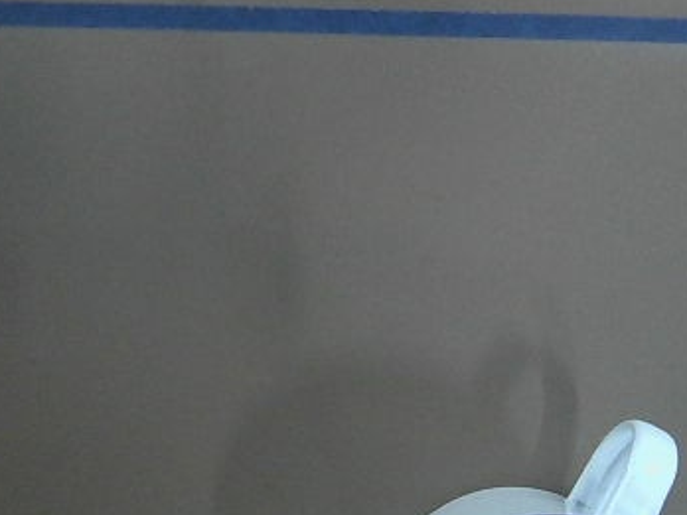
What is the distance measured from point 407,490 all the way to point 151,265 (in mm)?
125

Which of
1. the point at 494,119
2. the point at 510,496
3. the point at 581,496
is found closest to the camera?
the point at 581,496

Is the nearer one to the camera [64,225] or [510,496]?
[510,496]

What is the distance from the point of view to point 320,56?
348 mm

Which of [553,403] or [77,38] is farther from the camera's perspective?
[77,38]

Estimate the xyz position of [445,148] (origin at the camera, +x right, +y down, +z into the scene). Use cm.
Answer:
(3.8, -4.0, 34.1)

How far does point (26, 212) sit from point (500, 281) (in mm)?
176

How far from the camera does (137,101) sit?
0.351 metres

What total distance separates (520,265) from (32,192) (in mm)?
182

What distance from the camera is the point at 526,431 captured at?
328mm

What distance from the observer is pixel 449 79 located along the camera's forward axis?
34.3 cm

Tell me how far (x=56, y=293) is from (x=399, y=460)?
0.459 feet

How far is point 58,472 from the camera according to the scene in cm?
33.9

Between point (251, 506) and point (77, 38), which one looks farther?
point (77, 38)

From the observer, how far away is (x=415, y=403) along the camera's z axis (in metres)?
0.332

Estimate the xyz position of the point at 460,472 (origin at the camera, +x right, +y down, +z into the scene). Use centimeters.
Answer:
(4.3, 7.8, 32.8)

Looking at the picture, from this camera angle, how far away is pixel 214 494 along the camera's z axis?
33.4 centimetres

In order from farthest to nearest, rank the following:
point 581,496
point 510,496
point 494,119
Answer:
1. point 494,119
2. point 510,496
3. point 581,496

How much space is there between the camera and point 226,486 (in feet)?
1.096

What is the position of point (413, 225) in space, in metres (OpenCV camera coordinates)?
(0.026, -0.012, 0.339)

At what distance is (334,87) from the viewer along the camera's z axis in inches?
13.63

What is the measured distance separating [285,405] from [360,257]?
2.39 inches

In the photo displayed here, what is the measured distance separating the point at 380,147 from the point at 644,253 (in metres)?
0.105
